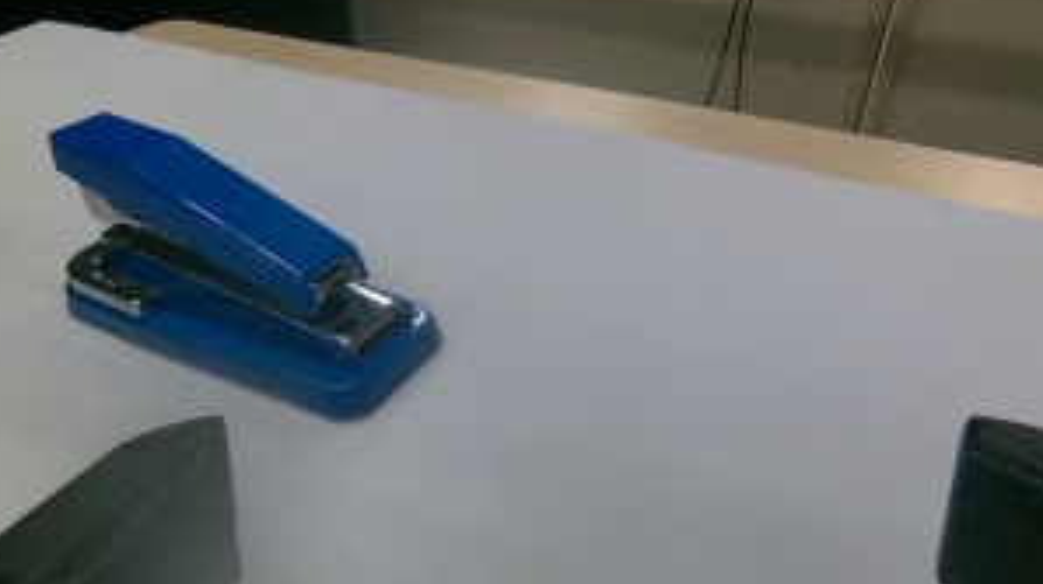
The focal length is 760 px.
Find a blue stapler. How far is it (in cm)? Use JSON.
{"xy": [215, 278], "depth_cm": 23.7}
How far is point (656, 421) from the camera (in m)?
0.216
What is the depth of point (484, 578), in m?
0.179
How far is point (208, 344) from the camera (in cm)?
23.4
